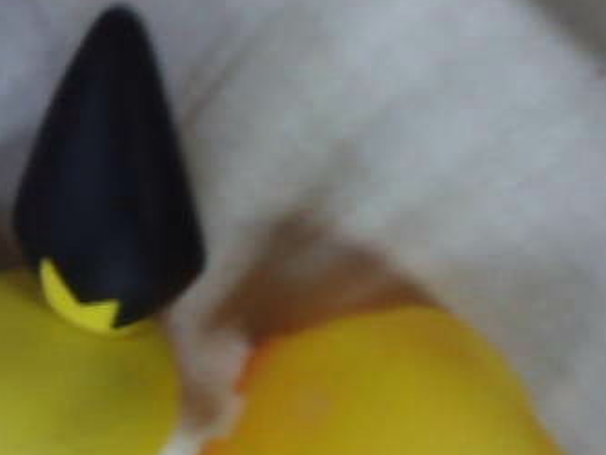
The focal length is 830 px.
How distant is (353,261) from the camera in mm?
114

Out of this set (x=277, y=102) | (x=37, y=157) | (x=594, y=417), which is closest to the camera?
(x=37, y=157)

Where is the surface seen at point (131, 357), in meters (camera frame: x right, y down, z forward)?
(-0.019, 0.015, 0.091)

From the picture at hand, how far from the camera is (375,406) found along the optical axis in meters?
0.094

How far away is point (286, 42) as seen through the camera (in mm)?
101

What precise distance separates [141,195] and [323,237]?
0.115 feet

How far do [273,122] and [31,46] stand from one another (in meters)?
0.030

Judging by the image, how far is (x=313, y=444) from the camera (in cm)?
9.3

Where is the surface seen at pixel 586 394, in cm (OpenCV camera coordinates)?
(4.2, 2.5, 12.9)

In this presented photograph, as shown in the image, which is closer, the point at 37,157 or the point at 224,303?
the point at 37,157

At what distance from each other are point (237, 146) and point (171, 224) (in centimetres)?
2.3

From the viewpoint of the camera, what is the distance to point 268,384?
10.1 cm

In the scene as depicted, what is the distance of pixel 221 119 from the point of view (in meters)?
0.103

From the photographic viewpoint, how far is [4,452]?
85mm

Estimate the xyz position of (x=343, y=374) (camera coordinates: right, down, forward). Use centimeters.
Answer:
(0.5, 1.7, 9.7)

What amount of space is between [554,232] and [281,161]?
39 mm

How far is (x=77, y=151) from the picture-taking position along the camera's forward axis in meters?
0.080

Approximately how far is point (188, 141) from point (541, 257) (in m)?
0.051

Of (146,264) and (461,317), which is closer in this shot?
(146,264)

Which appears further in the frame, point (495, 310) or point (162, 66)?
point (495, 310)

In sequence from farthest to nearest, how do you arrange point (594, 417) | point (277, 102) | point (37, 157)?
point (594, 417), point (277, 102), point (37, 157)

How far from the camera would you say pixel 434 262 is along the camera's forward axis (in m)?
0.116

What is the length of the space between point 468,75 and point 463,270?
2.7 cm
